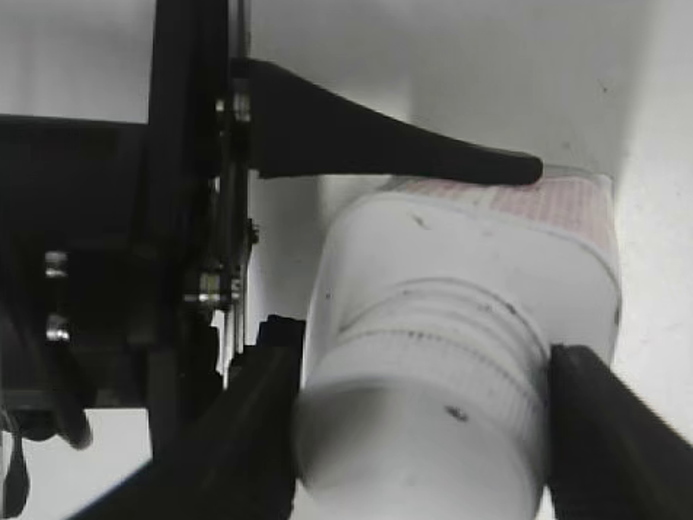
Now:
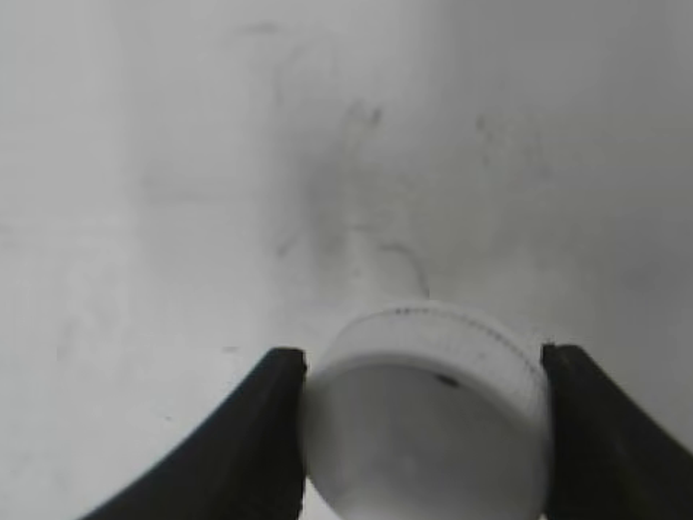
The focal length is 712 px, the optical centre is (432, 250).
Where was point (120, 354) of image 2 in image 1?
out of view
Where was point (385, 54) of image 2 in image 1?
out of view
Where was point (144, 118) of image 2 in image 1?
out of view
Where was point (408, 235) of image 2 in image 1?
out of view
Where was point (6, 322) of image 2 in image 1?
out of view
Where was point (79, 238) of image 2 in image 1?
out of view
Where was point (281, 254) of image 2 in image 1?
out of view
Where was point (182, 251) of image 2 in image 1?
out of view
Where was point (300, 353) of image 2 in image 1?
on the gripper
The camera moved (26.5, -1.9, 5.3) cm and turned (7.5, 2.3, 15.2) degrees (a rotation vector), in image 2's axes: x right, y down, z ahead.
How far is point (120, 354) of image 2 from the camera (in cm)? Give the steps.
Same point in image 1: out of view, so can't triangulate
Depth by eye: about 14.7 cm
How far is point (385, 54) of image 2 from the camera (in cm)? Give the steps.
Same point in image 1: out of view, so can't triangulate
Depth by eye: about 12.9 cm
